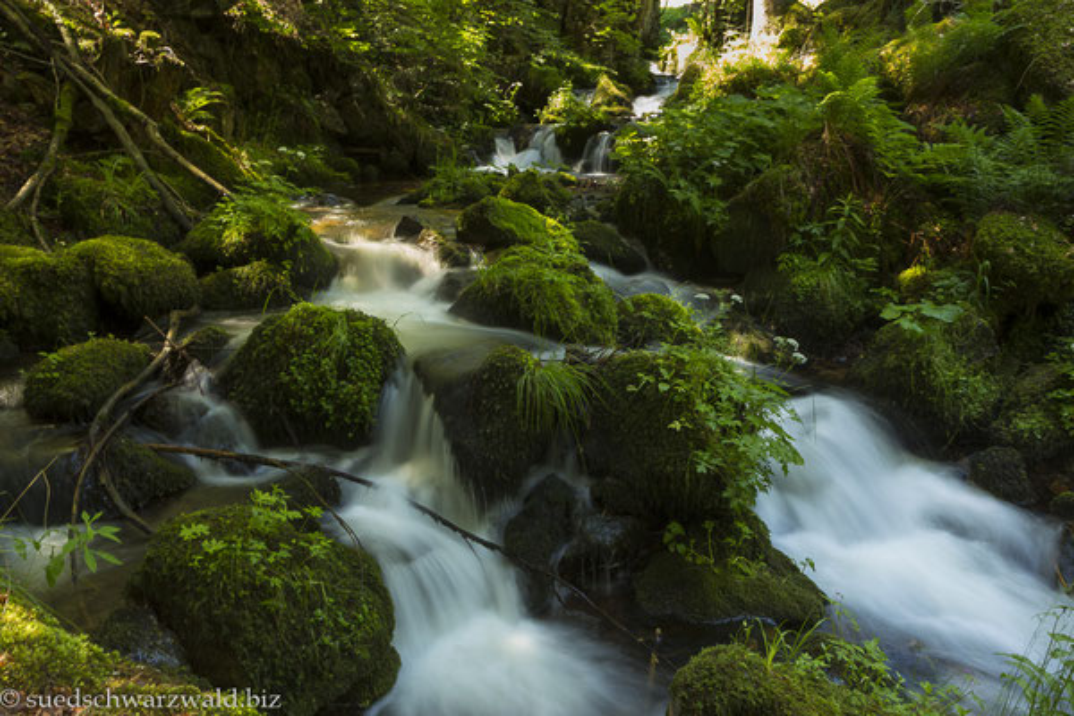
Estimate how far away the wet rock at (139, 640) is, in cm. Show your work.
Edge pixels: (101, 622), (184, 665)
Actual size ≈ 38.3 cm
Size in pixels = sqrt((184 - 101)^2 + (665 - 622)^2) = 93 px
Focal length ≈ 630 px
Depth = focal length * actual size / size in pixels = 630 * 38.3 / 93 = 259.5 cm
